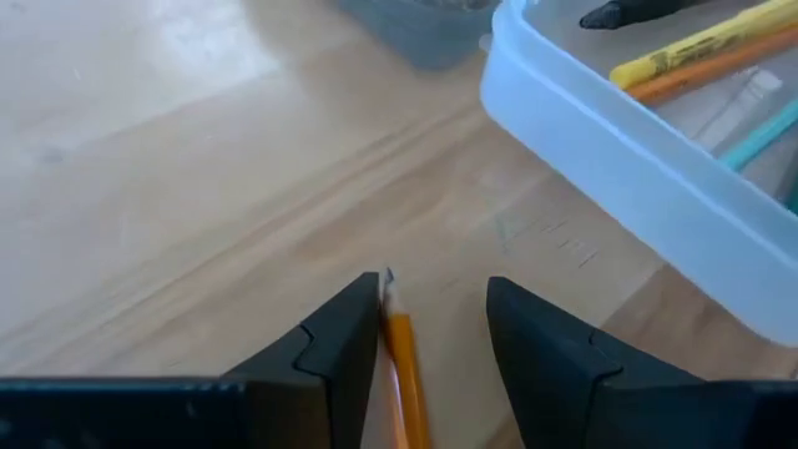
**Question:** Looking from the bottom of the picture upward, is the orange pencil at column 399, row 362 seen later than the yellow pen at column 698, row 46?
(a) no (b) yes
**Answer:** (a) no

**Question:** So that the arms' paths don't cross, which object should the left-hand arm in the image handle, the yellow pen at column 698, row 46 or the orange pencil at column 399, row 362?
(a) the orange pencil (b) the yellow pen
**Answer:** (a) the orange pencil

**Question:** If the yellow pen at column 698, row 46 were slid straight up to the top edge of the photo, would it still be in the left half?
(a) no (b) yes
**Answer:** (a) no

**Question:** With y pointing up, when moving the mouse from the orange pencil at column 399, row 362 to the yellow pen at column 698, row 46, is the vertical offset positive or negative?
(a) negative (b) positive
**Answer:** (b) positive

